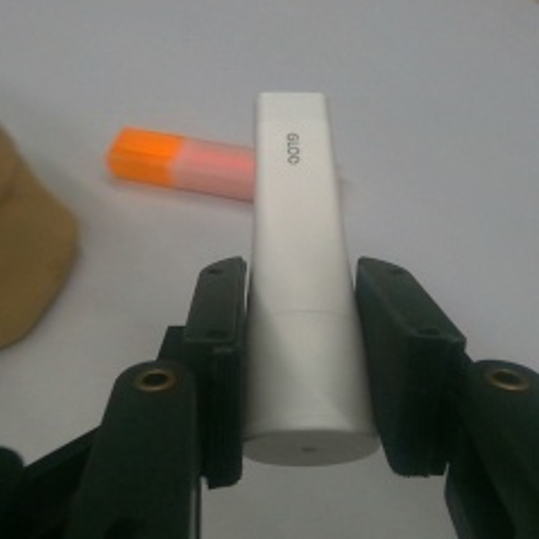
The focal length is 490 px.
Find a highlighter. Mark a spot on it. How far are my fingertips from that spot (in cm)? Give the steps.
Where the fingertips would meet: pixel (287, 295), depth ~ 11.2 cm
Highlighter: pixel (155, 159), depth ~ 23.8 cm
Ahead = object depth - fingertip depth = 23.8 - 11.2 = 12.6 cm
Right of the fingertips ~ -5.4 cm
Down from the fingertips ~ -5.9 cm
Distance = sqrt(ahead**2 + right**2 + down**2) = sqrt(12.6**2 + (-5.4)**2 + (-5.9)**2) = 14.9 cm
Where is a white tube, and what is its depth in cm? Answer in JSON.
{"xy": [309, 420], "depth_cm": 7.4}
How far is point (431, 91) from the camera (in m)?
0.28
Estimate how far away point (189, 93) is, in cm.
28.9
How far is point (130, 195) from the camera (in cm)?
24.6
